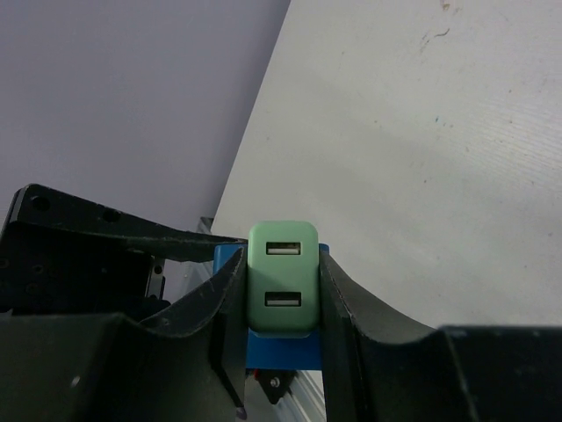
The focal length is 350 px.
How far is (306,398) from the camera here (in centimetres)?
6.5

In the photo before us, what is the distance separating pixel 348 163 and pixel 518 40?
8.11 inches

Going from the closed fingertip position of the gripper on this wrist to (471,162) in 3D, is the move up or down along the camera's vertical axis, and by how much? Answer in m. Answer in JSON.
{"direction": "up", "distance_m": 0.068}

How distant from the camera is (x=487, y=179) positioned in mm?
306

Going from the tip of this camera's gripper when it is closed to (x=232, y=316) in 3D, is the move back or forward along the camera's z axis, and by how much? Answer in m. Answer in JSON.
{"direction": "back", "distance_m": 0.072}

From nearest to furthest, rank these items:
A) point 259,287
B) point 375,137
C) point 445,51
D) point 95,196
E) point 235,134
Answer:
point 259,287
point 445,51
point 375,137
point 95,196
point 235,134

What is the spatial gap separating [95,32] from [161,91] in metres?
0.119

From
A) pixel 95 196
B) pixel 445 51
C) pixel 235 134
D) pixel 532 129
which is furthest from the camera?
pixel 235 134

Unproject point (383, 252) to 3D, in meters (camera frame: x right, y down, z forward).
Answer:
(0.106, 0.040, 0.384)

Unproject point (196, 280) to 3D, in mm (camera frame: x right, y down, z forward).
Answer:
(-195, 135, 733)

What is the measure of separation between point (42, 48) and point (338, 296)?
0.568 m

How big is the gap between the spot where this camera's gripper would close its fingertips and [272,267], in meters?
0.030

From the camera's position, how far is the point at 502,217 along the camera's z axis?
0.963 ft

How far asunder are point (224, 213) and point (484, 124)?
47.9 centimetres

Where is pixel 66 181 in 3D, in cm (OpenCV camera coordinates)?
(-36.5, -5.8, 56.3)

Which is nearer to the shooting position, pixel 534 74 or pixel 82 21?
pixel 534 74

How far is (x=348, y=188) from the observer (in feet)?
1.421

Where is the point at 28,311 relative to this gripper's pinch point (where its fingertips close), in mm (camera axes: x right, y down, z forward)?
(-130, 30, 24)

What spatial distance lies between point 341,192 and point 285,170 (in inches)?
4.92

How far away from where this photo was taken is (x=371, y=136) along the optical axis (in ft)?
1.350

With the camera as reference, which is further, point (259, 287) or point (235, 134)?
point (235, 134)

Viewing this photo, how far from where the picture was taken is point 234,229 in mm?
636

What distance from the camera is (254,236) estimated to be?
0.411ft

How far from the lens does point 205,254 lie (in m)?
0.202

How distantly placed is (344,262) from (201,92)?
39.4cm

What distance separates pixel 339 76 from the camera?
18.21 inches

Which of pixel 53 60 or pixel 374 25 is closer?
pixel 374 25
